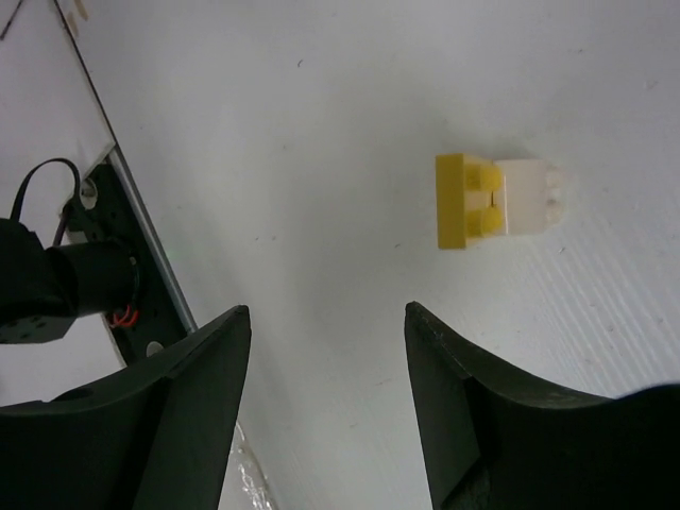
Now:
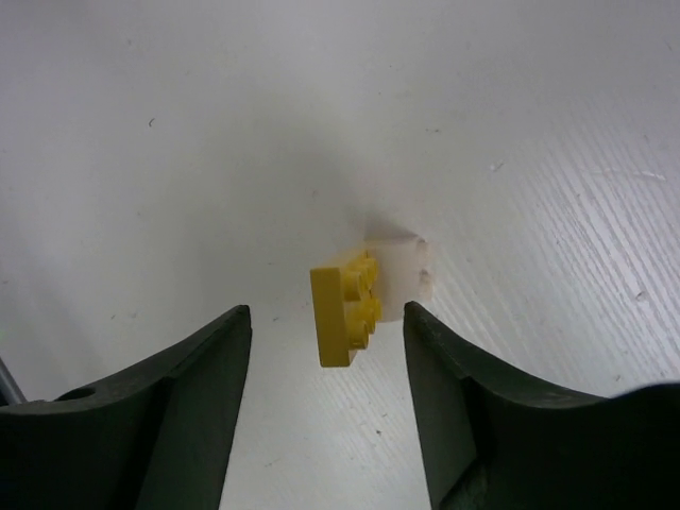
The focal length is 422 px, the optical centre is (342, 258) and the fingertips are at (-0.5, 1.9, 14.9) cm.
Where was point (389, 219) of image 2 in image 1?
[519, 145]
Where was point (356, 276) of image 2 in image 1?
[479, 165]
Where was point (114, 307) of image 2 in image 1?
[256, 231]
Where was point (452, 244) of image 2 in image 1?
[586, 173]
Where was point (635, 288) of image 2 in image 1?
out of view
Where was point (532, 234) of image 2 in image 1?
out of view
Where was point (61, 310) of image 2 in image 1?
[216, 234]
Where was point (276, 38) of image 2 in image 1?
out of view
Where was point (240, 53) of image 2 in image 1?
out of view
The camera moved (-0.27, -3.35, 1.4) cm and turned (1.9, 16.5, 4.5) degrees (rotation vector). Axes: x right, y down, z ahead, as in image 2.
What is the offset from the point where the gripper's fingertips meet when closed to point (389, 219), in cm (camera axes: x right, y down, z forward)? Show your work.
In image 1: (519, 145)
Lens distortion: small
Without the rotation = (519, 145) rotated by (-1.9, -16.5, -4.5) degrees = (380, 159)
Parallax in y = 159 - 219 = -60 px
Pixels from centre = 159 - 258 = -99 px
Depth = (focal length × move down - pixels from centre × move ahead) / parallax = (422 × (-3.35) - (-99) × 1.4) / (-60) = (-1413.7 - (-138.6)) / (-60) = -1275.1 / (-60) = 21.3 cm
Right of the camera = (x - centre x) × depth / focal length = (389 - 342) × 21.3 / 422 = 2.4 cm
Down from the camera = (y - centre y) × depth / focal length = (219 - 258) × 21.3 / 422 = -2.0 cm
Offset = (right, down, depth) - fingertips = (2.4, -2.0, 21.3) - (-0.5, 1.9, 14.9) = (2.9, -3.9, 6.4) cm
Between the fingers? no
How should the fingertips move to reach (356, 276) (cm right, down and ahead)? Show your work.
In image 1: (479, 165)
Lens distortion: small
Without the rotation = (479, 165) rotated by (-1.9, -16.5, -4.5) degrees = (346, 178)
Parallax in y = 178 - 276 = -98 px
Pixels from centre = 178 - 258 = -80 px
Depth = (focal length × move down - pixels from centre × move ahead) / parallax = (422 × (-3.35) - (-80) × 1.4) / (-98) = (-1413.7 - (-112)) / (-98) = -1301.7 / (-98) = 13.3 cm
Right of the camera = (x - centre x) × depth / focal length = (356 - 342) × 13.3 / 422 = 0.4 cm
Down from the camera = (y - centre y) × depth / focal length = (276 - 258) × 13.3 / 422 = 0.6 cm
Offset = (right, down, depth) - fingertips = (0.4, 0.6, 13.3) - (-0.5, 1.9, 14.9) = (0.9, -1.3, -1.6) cm
Between the fingers? no
